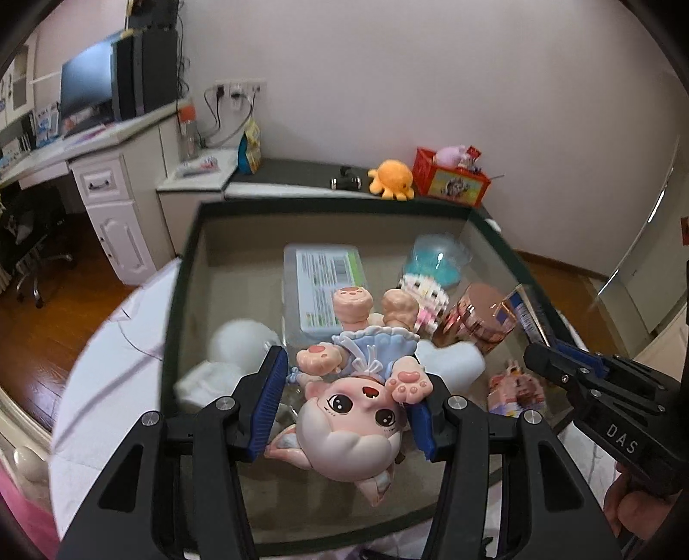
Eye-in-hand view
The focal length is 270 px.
[request] Say the depth of the spot at pixel (475, 115).
[reply] Looks like 96.7 cm.
[request] Say the depth of the spot at pixel (324, 145).
[reply] Looks like 111.5 cm.
[request] Say the depth of the spot at pixel (330, 430).
[reply] Looks like 7.6 cm.
[request] Say the depth of the spot at pixel (475, 352).
[reply] Looks like 13.1 cm.
[request] Say the depth of the spot at pixel (501, 320).
[reply] Looks like 15.4 cm.
